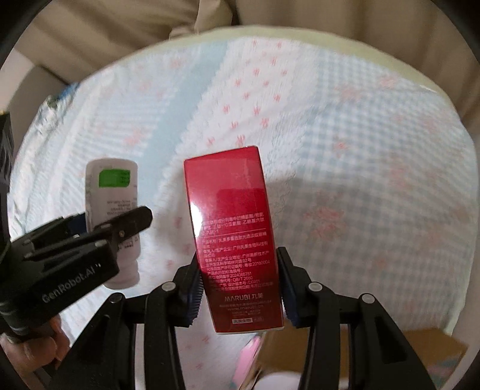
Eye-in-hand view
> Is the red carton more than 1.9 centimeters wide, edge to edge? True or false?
true
